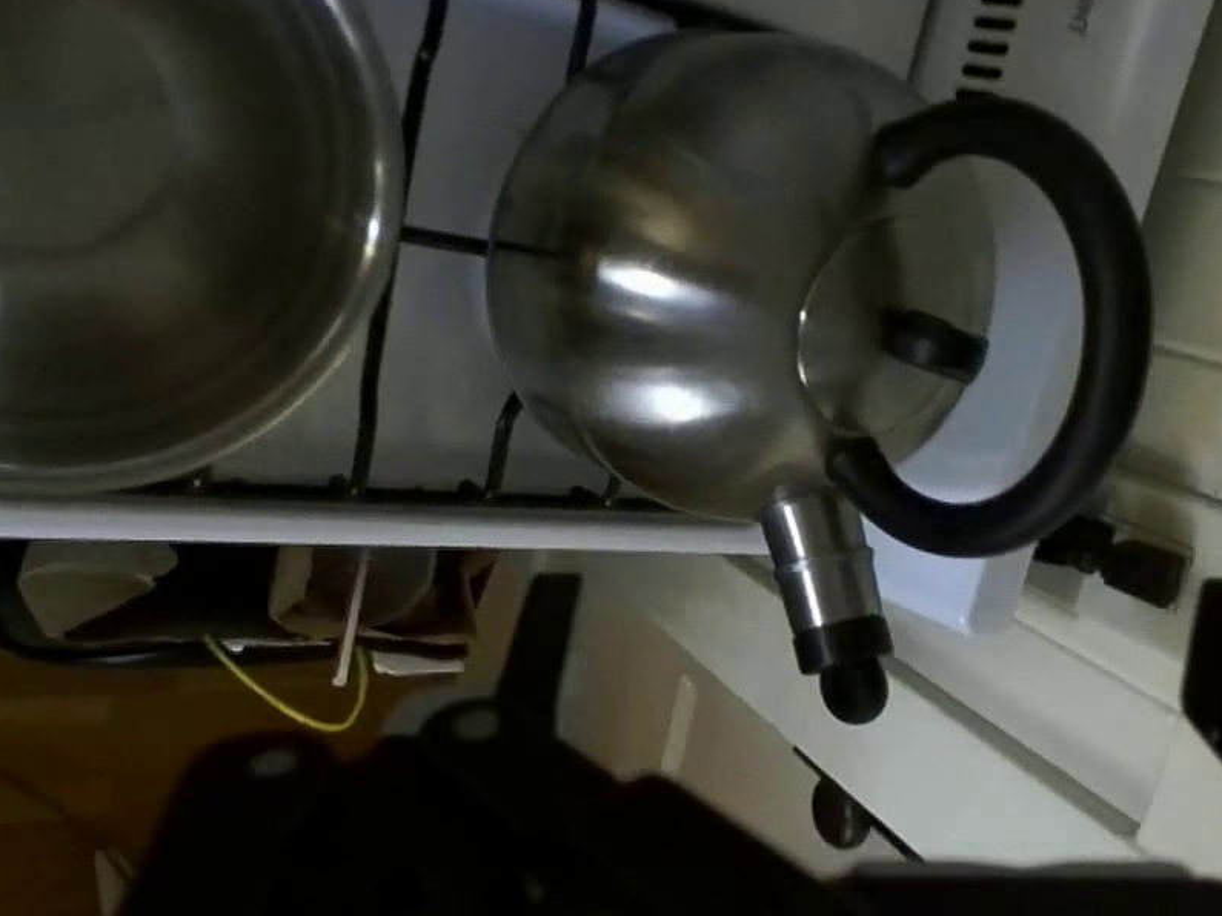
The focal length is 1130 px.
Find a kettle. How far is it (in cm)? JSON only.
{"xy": [740, 283], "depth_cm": 37.0}
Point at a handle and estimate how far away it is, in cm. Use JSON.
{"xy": [999, 129], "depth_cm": 32.8}
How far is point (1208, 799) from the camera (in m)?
0.52
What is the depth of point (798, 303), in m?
0.37
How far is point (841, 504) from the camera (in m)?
0.42
